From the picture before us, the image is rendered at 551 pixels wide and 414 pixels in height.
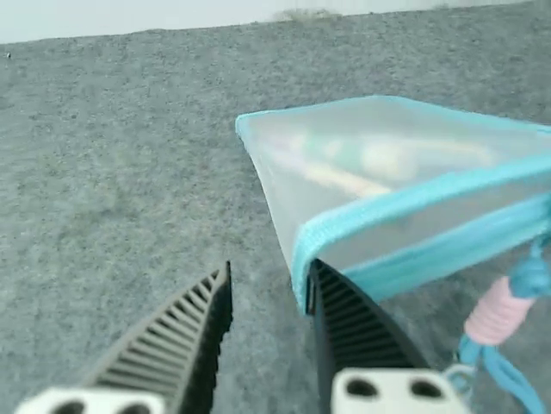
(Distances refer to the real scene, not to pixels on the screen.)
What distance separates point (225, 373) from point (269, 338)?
0.099 feet

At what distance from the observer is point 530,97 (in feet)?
1.025

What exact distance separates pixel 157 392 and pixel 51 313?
0.636 ft

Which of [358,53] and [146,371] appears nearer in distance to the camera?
[146,371]

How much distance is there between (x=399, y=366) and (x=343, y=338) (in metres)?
0.014

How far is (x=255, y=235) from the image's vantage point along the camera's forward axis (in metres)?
0.258

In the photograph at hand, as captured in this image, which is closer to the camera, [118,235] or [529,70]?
[118,235]

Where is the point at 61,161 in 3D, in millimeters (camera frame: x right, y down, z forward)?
(-165, -36, 304)

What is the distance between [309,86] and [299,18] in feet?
0.339

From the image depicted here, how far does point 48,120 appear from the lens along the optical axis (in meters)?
0.331

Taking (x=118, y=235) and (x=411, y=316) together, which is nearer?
(x=411, y=316)

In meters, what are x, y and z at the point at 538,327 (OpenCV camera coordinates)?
(0.145, 0.065, 0.213)

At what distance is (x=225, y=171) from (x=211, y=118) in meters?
0.059

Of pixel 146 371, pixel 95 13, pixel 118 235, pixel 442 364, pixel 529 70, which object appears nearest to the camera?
pixel 146 371

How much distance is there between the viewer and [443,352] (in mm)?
210

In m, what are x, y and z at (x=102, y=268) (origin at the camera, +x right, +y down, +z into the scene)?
(-0.110, 0.039, 0.249)

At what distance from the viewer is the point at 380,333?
3.64 inches

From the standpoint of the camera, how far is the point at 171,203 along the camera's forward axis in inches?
10.89

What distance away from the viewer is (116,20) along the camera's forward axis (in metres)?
0.389

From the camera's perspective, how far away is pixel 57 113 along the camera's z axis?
33.5cm

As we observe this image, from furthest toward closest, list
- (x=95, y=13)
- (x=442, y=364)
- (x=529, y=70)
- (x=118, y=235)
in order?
(x=95, y=13)
(x=529, y=70)
(x=118, y=235)
(x=442, y=364)

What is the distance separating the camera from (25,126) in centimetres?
32.8

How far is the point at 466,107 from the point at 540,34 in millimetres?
130
